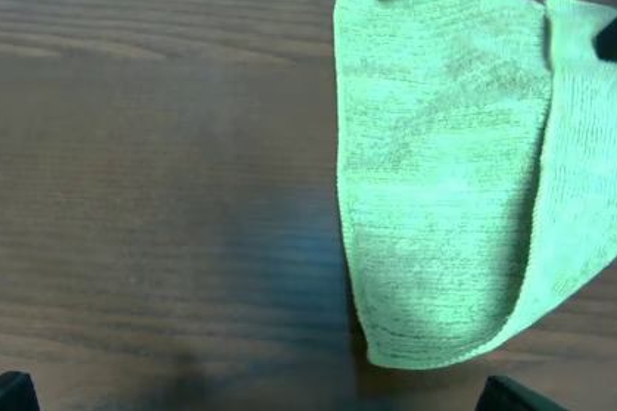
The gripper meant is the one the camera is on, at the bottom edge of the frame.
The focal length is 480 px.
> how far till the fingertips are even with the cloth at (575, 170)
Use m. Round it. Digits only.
0.12
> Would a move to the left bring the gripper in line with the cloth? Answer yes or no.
no
